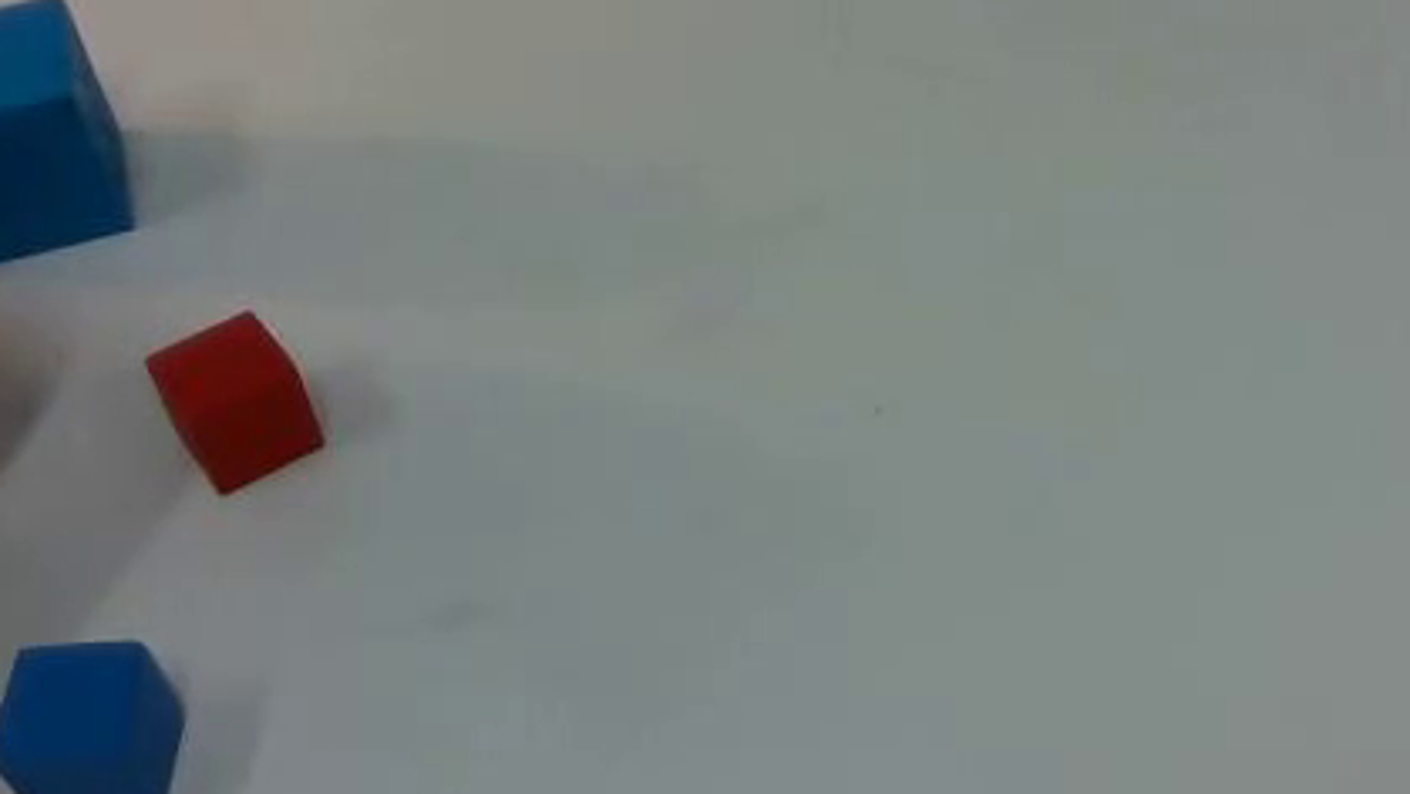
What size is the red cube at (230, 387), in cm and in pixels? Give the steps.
Real span ≈ 3.8 cm
Edges: (202, 330), (271, 468)
Span in the image = √((271 − 202)² + (468 − 330)²) = 154 px
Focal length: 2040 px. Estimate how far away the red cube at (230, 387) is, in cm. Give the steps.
Distance = focal length × real span / span in the image = 2040 × 3.8 / 154 = 50.3 cm
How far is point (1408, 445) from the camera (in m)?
0.518
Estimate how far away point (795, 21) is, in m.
0.645
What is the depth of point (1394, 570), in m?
0.491
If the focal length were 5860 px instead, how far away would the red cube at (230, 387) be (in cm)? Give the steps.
Distance = focal length × real span / span in the image = 5860 × 3.8 / 154 = 144.6 cm
